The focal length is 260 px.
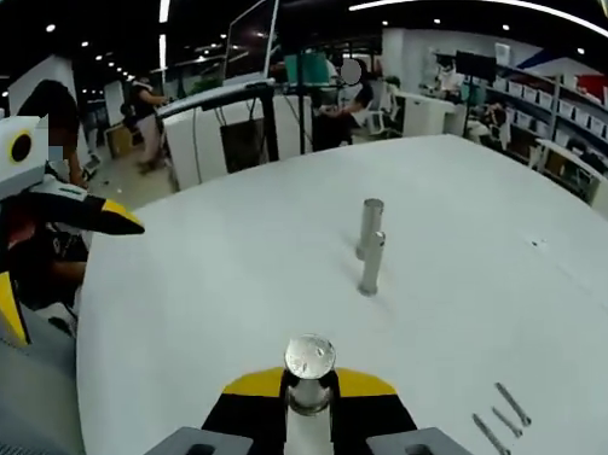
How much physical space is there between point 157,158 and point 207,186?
3223 millimetres

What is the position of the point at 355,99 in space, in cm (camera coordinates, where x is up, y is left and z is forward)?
(123.6, -49.7, 221.1)

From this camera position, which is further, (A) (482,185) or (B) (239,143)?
(B) (239,143)

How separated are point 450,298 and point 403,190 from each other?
0.782 feet

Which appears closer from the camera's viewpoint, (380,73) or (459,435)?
(459,435)

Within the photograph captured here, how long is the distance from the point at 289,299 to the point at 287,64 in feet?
6.164

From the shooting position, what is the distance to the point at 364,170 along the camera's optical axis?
0.485m

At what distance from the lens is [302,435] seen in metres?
0.123

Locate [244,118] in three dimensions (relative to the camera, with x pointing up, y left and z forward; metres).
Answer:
(0.861, 0.451, 1.848)

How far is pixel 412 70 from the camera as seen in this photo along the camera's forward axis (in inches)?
176.03

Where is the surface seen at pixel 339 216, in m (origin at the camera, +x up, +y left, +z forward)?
(0.015, -0.047, 0.342)

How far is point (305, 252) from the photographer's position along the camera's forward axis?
28.0 centimetres

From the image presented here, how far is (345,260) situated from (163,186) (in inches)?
108.54

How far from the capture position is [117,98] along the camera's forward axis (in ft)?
10.938

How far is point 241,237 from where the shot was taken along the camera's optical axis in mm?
312

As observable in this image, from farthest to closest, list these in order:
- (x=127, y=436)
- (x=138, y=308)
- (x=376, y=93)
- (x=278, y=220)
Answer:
(x=376, y=93) > (x=278, y=220) > (x=138, y=308) > (x=127, y=436)

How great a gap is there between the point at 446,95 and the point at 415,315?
4466 mm

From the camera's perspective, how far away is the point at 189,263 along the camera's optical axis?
27.3cm

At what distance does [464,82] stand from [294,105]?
112.30 inches

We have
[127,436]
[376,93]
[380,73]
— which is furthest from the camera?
[380,73]

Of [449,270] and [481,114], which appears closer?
[449,270]

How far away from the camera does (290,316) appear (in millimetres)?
208

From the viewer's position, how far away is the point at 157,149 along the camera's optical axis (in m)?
2.911
